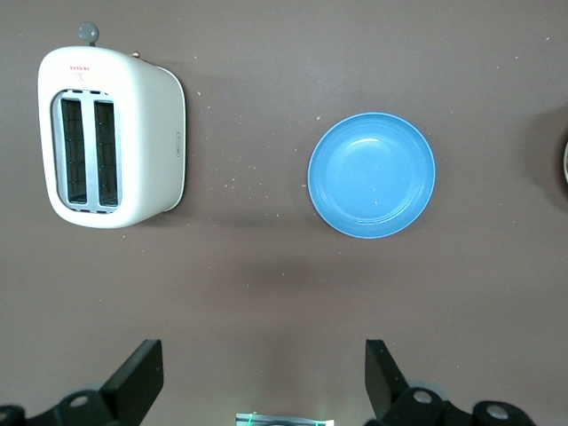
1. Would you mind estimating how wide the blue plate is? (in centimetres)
About 19.7 centimeters.
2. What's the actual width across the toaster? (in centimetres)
About 19.0 centimeters.
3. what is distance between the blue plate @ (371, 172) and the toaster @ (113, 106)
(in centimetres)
About 38.5 centimeters.
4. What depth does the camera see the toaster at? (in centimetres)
About 44.0 centimeters.
